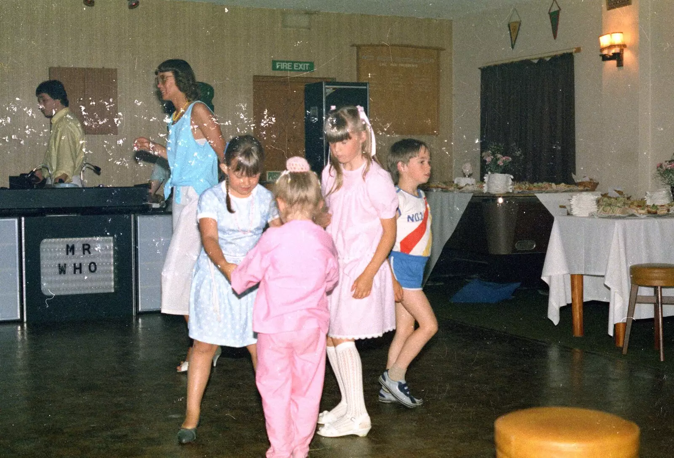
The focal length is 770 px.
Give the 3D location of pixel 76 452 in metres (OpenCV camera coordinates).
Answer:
(-0.91, 0.78, 2.66)

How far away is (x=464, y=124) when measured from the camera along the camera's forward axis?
33.9ft

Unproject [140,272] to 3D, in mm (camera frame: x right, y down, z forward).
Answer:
(-1388, 306, 5418)

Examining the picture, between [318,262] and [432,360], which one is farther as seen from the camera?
[432,360]

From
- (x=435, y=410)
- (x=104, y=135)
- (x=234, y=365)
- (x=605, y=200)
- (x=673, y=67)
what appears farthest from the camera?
(x=104, y=135)

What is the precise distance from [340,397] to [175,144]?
137 cm

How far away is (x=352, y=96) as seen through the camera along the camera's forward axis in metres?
7.08

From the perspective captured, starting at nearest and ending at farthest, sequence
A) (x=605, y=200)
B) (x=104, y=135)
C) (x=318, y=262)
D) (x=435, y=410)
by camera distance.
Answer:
(x=318, y=262) < (x=435, y=410) < (x=605, y=200) < (x=104, y=135)

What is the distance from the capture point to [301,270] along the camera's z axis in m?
2.33

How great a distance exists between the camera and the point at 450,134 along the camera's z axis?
10609 millimetres

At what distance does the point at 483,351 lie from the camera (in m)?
4.27

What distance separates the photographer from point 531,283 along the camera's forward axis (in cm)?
666

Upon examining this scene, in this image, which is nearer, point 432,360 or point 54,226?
point 432,360

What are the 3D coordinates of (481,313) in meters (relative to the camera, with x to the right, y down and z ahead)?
(1.04, 0.60, 5.51)

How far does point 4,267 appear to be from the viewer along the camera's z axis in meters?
5.06

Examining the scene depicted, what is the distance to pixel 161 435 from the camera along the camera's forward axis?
285 cm

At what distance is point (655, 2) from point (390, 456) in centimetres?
633

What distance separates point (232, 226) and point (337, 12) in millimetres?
7758

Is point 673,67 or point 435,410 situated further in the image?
point 673,67

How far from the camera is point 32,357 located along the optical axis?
13.5 feet

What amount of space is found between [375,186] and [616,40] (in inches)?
229

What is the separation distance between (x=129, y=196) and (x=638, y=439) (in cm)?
435

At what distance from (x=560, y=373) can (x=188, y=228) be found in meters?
1.93
